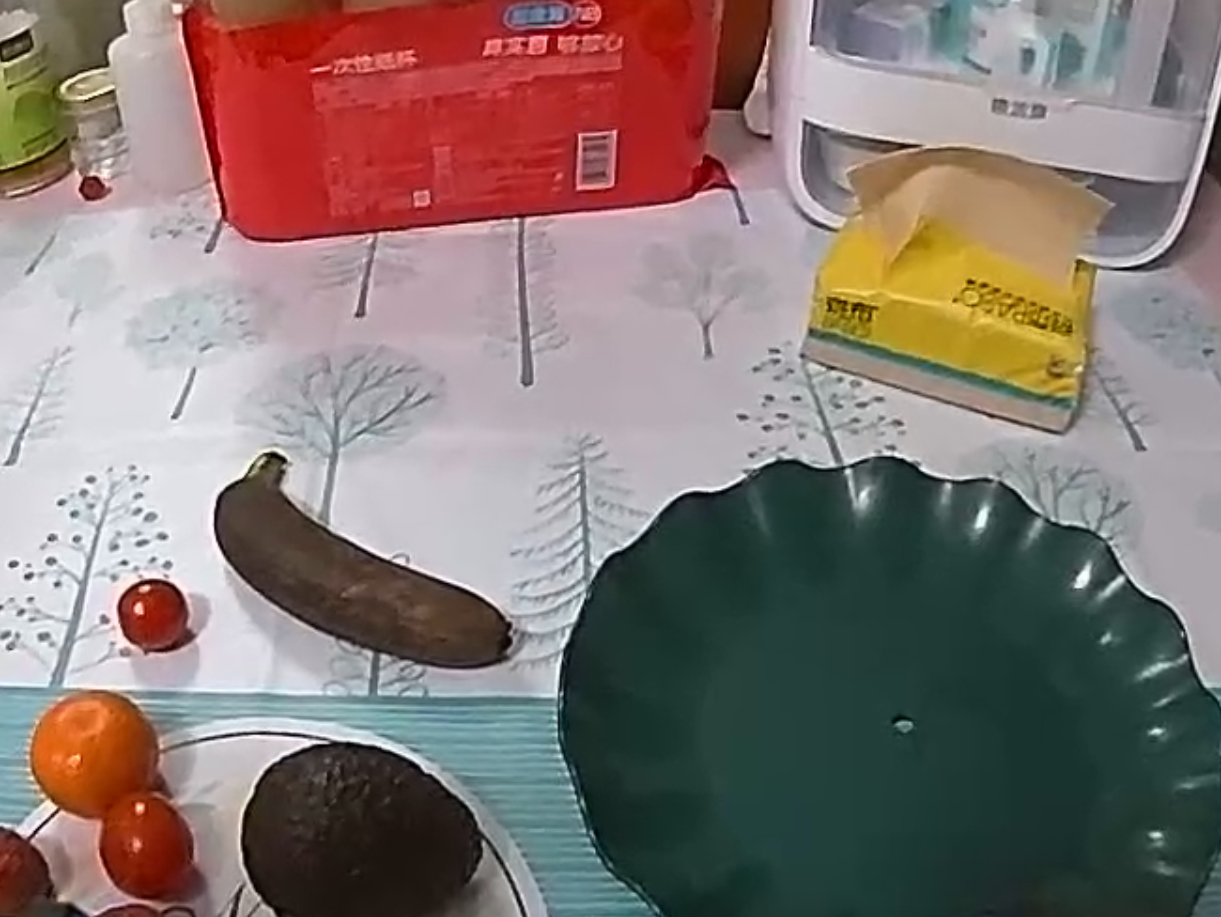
**Question:** Find the true width of the avocado at column 363, row 840. Report lengths in centimetres.
**Answer:** About 6 centimetres.

**Question:** Compare the depth of the avocado at column 363, row 840 and the blackened banana at column 280, row 551. Which is farther?
**Answer:** Farther: the blackened banana

**Question:** distance from the blackened banana at column 280, row 551 to the dark green scalloped bowl at column 876, row 705? Report lengths in centimetres.
**Answer:** Around 22 centimetres.

